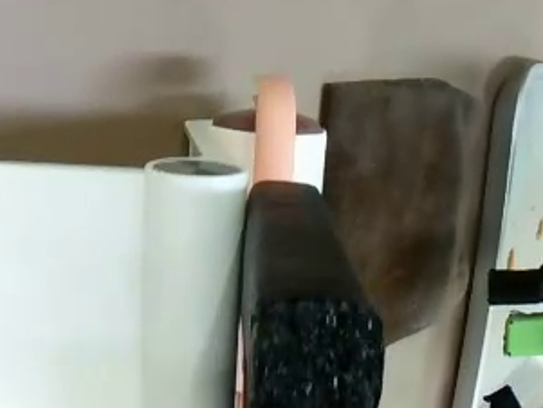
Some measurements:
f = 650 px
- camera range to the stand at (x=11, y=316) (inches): 6.9
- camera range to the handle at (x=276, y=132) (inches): 8.0
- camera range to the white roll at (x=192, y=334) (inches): 6.4
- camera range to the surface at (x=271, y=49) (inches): 11.4
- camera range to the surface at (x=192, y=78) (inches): 10.2
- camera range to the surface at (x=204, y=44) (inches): 10.2
